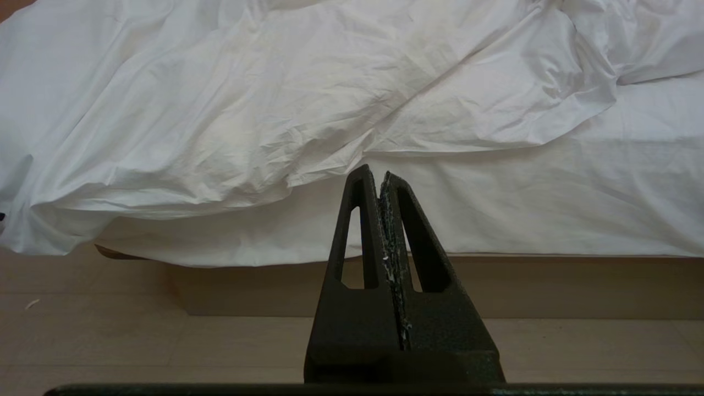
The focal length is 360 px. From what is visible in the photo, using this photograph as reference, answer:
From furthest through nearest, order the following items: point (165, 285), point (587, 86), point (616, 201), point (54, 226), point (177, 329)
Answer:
point (165, 285) → point (177, 329) → point (616, 201) → point (587, 86) → point (54, 226)

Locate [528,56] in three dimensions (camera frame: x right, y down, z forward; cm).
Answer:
(23.9, -19.4, 47.9)

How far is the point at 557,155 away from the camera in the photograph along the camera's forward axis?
521mm

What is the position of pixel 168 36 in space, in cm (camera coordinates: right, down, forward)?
(-30.0, -26.5, 57.5)

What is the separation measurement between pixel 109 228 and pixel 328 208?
0.326 meters

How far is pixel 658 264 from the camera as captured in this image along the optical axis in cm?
76.8

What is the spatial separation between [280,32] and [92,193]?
0.341m

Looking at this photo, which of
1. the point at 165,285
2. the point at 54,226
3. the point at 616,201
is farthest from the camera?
the point at 165,285

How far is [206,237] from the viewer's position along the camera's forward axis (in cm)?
58.6

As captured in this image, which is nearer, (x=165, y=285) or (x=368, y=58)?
(x=368, y=58)

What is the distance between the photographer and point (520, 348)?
83.5 cm

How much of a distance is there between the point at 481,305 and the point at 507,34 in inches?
23.86

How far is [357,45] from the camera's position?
0.497 m

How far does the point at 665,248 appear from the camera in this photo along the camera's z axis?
0.597m

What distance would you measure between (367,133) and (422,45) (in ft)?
0.489

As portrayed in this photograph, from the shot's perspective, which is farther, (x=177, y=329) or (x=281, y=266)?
(x=177, y=329)

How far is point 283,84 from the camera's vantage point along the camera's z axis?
48.0cm

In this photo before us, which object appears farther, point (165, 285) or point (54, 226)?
point (165, 285)

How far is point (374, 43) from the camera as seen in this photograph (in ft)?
1.609

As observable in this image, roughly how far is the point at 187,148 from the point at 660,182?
2.292ft

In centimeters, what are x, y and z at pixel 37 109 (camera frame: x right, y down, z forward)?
(-45.2, -12.8, 50.6)

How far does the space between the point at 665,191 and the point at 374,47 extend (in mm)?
501

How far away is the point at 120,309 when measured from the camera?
86.4cm
